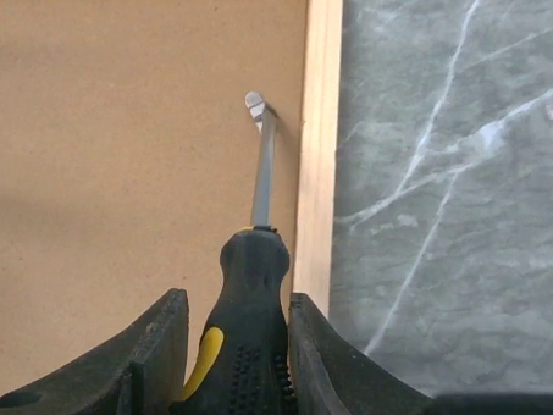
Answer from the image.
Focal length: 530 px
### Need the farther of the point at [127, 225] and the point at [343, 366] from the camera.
the point at [127, 225]

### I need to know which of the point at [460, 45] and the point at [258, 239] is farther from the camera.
the point at [460, 45]

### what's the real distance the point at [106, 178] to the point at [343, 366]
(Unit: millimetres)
183 millimeters

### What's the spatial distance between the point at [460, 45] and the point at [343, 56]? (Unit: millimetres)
56 millimeters

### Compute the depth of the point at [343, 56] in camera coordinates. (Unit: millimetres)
263 millimeters

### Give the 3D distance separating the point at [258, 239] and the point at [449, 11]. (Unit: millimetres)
178 millimeters

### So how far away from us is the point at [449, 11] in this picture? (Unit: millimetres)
266 millimeters

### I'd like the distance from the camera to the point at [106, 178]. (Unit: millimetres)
245 millimeters

